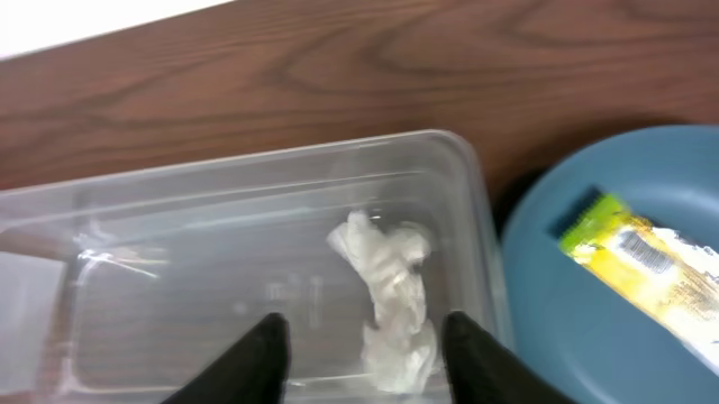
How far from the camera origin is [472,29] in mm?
297

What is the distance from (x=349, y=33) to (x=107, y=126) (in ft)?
0.802

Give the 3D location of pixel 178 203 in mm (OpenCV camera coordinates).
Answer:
(-143, 1, 281)

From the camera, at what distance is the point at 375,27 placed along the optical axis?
0.316 metres

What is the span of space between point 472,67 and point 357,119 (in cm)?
9.9

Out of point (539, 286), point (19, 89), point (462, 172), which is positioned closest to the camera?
point (462, 172)

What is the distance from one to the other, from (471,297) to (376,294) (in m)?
0.062

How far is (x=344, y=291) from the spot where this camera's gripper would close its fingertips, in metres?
0.159

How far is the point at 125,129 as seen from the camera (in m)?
0.337

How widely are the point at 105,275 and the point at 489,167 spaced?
308 millimetres

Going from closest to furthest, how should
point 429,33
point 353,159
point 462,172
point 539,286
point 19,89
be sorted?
point 462,172 → point 353,159 → point 539,286 → point 429,33 → point 19,89

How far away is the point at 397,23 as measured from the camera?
0.314 metres

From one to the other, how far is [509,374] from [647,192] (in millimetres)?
232

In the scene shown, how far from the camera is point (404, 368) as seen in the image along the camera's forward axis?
210 millimetres

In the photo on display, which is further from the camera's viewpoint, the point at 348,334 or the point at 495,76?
the point at 495,76

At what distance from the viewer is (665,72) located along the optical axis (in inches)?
10.12

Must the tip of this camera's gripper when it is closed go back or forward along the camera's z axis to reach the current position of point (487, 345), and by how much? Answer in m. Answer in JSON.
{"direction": "back", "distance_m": 0.023}

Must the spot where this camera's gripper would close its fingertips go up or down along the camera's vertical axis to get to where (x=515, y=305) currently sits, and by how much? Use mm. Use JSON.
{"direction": "down", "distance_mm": 30}

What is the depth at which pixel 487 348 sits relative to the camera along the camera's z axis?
0.233ft

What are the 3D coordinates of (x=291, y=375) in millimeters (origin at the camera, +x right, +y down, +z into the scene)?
(-47, 115, 242)

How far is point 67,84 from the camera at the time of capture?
371mm

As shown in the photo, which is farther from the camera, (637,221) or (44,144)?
(44,144)

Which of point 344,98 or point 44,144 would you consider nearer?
point 344,98

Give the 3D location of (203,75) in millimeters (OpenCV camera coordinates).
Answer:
(-147, -118, 337)

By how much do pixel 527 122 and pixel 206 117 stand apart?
266 mm

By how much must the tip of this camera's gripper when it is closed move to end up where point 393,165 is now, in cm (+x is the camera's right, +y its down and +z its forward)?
(1.7, -5.3, 9.8)

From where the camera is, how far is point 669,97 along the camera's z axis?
25.2 cm
